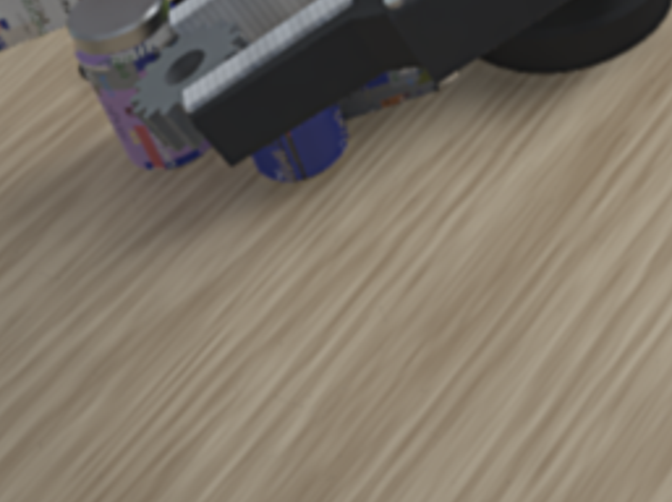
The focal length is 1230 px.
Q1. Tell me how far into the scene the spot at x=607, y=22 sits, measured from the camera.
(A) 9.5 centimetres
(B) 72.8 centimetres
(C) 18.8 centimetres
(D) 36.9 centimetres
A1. B

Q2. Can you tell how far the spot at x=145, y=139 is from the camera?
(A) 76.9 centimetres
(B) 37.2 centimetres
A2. A

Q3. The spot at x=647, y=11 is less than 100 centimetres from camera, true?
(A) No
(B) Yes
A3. B

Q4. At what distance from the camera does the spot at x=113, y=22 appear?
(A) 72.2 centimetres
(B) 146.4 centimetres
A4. A

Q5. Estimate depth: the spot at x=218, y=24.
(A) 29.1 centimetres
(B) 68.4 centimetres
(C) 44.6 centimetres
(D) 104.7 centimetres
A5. A

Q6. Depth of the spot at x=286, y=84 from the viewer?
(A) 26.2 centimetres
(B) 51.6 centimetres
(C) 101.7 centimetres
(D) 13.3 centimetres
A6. A

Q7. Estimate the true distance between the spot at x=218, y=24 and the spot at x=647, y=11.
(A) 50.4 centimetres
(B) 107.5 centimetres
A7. A

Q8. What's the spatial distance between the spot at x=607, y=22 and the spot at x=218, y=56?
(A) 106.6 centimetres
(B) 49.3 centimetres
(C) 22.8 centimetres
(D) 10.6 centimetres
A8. B

